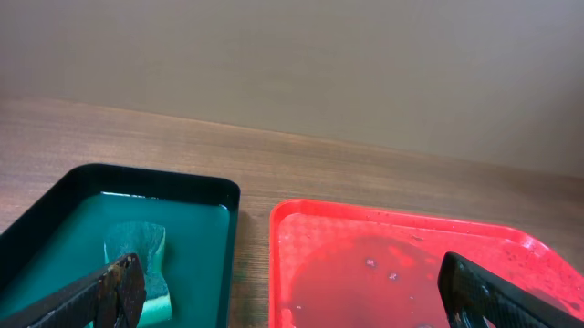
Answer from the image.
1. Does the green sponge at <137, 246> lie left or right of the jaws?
left
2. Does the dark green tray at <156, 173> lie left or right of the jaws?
left
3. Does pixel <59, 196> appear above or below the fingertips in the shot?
above
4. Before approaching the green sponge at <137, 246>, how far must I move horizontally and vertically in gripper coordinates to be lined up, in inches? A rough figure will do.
left by 5 inches; down by 4 inches
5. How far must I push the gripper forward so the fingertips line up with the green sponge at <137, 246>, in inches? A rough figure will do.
approximately 5 inches
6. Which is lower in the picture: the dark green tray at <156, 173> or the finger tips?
the finger tips
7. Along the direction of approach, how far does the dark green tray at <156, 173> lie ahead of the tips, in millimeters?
approximately 233 millimeters
